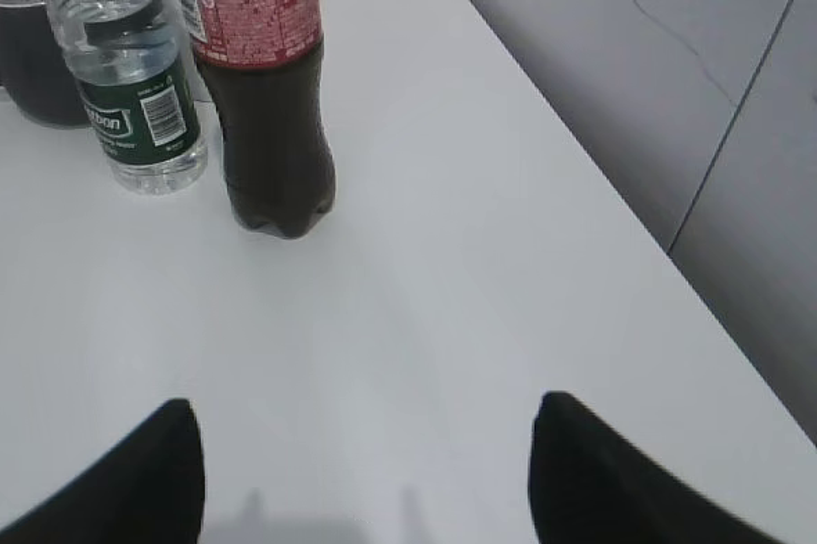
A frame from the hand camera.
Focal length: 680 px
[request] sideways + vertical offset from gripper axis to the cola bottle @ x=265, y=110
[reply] left: 4.3 centimeters / up: 2.7 centimeters
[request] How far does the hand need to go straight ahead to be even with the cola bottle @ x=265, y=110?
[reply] 21.5 centimeters
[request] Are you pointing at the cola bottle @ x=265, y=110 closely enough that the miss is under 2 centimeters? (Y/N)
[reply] N
